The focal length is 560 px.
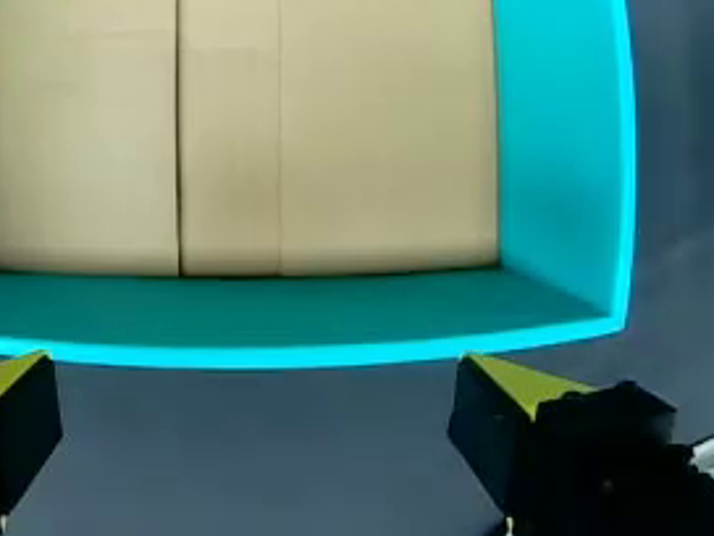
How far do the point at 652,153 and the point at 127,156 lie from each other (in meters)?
0.39

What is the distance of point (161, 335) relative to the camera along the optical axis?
0.743ft

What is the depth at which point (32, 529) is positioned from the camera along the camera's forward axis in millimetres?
363

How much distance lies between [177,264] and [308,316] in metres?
0.11

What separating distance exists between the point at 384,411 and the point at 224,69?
10.01 inches

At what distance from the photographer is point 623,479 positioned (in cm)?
6.6

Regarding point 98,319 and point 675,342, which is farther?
point 675,342

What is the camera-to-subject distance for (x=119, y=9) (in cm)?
29.3

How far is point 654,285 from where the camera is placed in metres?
0.41

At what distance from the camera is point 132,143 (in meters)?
0.31

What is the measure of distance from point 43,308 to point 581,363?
37.5 cm

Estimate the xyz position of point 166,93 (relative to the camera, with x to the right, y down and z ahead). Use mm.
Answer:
(-115, -105, 310)

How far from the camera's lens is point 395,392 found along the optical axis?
0.39 metres

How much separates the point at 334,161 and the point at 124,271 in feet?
0.49

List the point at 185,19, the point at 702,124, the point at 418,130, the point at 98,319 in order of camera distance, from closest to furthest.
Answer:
the point at 98,319, the point at 185,19, the point at 418,130, the point at 702,124

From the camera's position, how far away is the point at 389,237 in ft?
1.17

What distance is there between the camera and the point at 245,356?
215 millimetres

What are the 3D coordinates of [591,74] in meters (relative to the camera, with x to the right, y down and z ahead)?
(0.118, -0.087, 0.243)

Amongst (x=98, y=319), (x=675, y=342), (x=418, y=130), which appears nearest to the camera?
(x=98, y=319)

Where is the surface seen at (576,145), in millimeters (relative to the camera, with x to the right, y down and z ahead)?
(116, -58, 269)

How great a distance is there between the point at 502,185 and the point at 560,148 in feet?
0.26

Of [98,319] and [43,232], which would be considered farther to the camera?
[43,232]

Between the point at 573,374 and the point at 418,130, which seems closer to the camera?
the point at 418,130
